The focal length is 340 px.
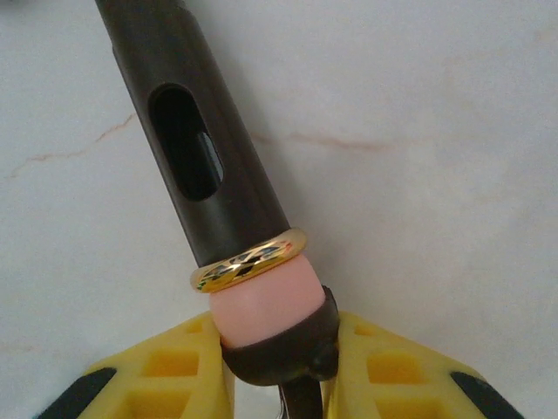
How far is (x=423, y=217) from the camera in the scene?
0.10 meters

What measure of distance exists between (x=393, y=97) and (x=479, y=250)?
0.05 meters

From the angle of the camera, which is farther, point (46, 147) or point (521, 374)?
point (46, 147)

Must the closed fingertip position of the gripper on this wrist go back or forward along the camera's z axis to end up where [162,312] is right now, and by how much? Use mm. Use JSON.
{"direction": "forward", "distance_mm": 20}

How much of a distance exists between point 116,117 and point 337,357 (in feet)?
0.32

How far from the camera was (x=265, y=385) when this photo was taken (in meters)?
0.07

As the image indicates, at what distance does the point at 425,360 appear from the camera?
0.07 metres

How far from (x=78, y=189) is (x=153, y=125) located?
5.8 cm

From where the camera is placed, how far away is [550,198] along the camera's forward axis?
88mm

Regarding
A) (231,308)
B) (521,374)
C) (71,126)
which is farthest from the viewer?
(71,126)

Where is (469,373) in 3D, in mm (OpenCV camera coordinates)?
(37, 32, 66)

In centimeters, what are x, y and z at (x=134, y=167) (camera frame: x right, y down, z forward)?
(-4.6, -1.4, 11.1)

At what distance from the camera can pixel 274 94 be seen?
0.327 ft

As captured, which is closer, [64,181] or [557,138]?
[557,138]

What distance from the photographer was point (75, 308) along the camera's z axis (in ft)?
0.40

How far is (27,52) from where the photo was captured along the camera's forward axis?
0.378 ft

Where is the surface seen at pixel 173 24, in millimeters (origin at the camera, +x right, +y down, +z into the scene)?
(-24, -43, 78)

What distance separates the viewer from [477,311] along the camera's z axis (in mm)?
94

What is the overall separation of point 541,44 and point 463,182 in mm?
38

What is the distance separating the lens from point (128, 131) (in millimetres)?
110

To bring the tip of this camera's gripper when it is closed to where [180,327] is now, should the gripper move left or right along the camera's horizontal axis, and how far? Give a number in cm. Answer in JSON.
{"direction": "left", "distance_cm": 2.5}

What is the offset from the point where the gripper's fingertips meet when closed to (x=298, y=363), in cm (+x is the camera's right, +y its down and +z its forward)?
(0.3, -0.2, -2.4)

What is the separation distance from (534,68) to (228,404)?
111 mm

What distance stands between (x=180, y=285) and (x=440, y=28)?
0.348 feet

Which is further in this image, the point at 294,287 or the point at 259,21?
the point at 259,21

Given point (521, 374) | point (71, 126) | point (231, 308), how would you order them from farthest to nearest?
point (71, 126)
point (521, 374)
point (231, 308)

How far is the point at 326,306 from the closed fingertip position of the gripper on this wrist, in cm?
2.5
